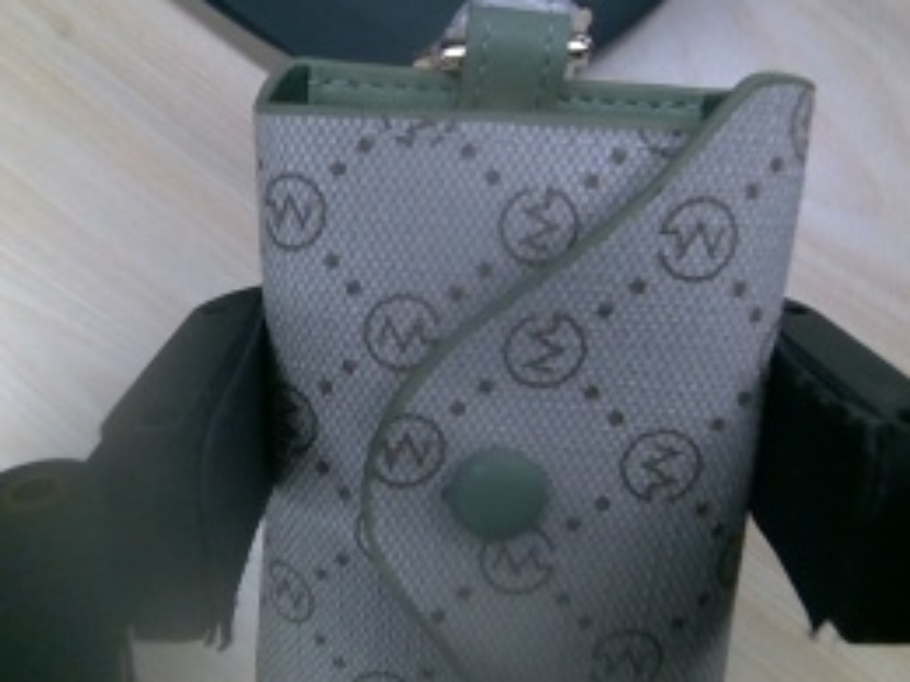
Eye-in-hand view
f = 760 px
* **depth to the snap button at (495, 494):** 8.0 cm
* **the snap button at (495, 494) grasp width:** 1.0 cm
* **est. distance the grey patterned pouch at (526, 218) to the snap button at (495, 494):** 2.9 cm
